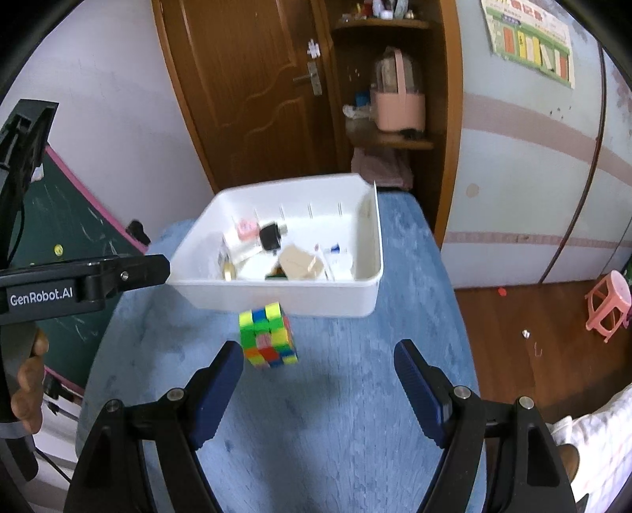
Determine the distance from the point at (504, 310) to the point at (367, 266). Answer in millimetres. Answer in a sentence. I'd say 1016 mm.
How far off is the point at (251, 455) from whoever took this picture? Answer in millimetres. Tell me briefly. Roughly 212 mm.
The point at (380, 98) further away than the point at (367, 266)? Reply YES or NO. YES
